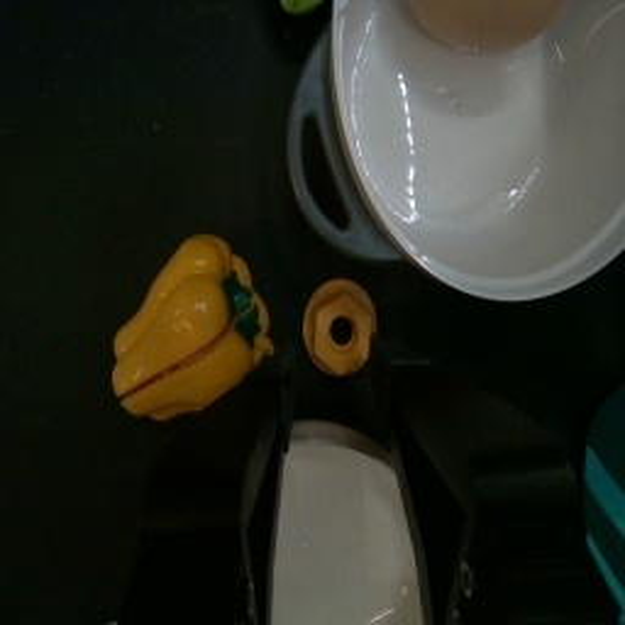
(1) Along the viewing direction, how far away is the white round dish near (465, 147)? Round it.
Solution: The camera is 17 cm from the white round dish near (465, 147).
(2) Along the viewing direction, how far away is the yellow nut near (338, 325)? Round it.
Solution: The camera is 17 cm from the yellow nut near (338, 325).
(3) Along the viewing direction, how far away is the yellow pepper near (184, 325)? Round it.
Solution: The camera is 13 cm from the yellow pepper near (184, 325).
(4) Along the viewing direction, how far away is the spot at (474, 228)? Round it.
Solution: The camera is 16 cm from the spot at (474, 228).
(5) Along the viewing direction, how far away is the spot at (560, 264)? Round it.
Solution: The camera is 13 cm from the spot at (560, 264).
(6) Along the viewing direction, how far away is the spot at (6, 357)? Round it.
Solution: The camera is 17 cm from the spot at (6, 357).
